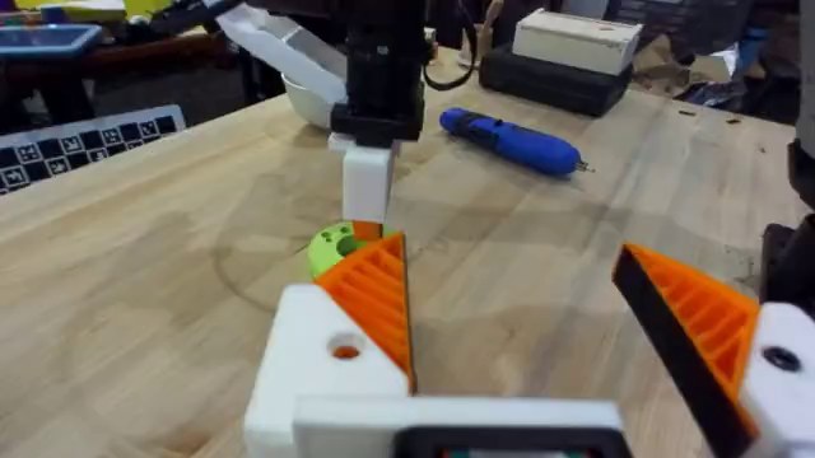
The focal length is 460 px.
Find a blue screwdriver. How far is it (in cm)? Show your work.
Position in the image: (541, 152)
Endpoints: (511, 159), (521, 128)
Size in the image = sqrt((521 - 511)**2 + (159 - 128)**2) = 33 px
True size ~ 4.2 cm
Depth = focal length * true size / size in the image = 460 * 4.2 / 33 = 58.5 cm
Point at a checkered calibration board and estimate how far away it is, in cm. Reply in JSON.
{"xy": [43, 153], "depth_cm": 129.0}
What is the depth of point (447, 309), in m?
0.40
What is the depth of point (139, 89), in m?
3.18
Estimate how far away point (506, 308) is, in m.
0.40
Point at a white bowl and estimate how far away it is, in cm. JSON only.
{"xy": [312, 107], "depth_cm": 61.7}
